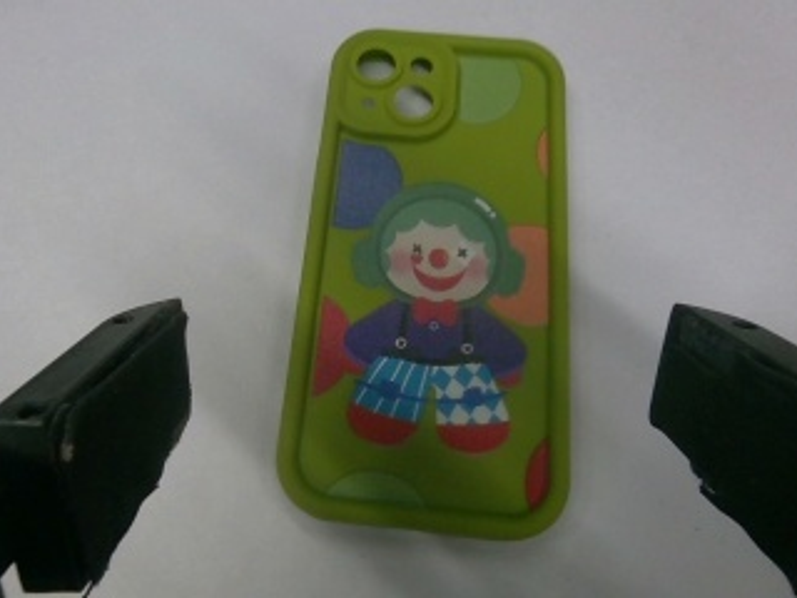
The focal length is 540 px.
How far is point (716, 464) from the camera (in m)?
0.079
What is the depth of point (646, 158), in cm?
17.7
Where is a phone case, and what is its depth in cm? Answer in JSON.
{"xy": [422, 442], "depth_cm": 14.2}
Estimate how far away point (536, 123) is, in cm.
16.9
